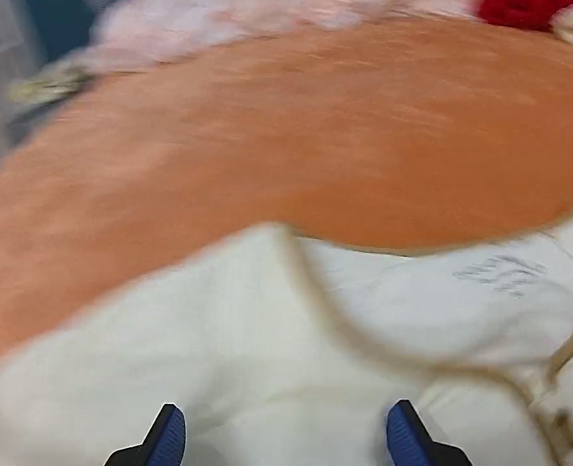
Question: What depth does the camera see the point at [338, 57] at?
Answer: roughly 54.3 centimeters

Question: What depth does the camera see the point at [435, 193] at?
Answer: roughly 22.3 centimeters

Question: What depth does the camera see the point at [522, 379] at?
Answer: roughly 10.2 centimeters

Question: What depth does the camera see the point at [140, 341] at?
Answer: roughly 13.8 centimeters

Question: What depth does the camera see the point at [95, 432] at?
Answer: roughly 11.0 centimeters

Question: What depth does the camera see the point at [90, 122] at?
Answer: roughly 57.2 centimeters

